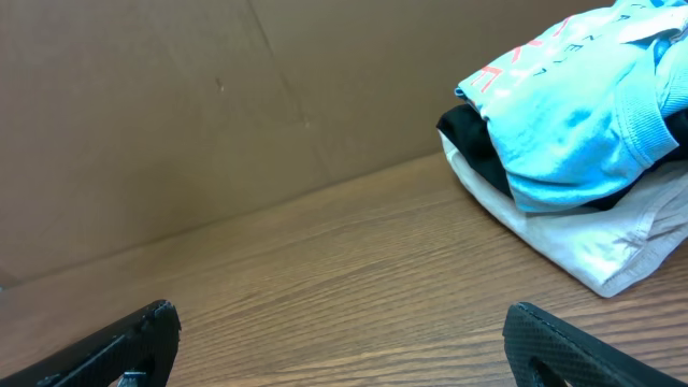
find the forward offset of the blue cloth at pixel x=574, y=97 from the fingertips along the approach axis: Approximately 7.8in.
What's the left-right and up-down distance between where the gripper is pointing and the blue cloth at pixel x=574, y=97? Right: 6.9in, then up: 1.1in.
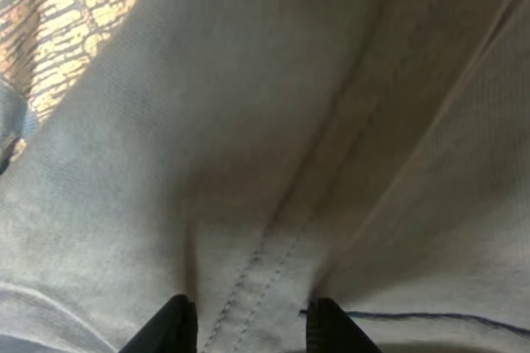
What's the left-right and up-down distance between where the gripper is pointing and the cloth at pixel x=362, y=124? Right: 0.9in, then up: 1.7in.
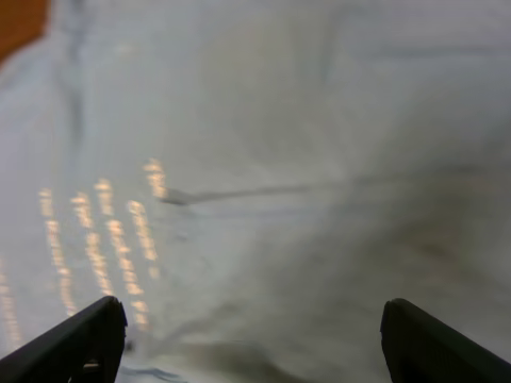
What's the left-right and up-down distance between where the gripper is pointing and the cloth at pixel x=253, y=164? Right: 0.0in, then up: 0.3in.
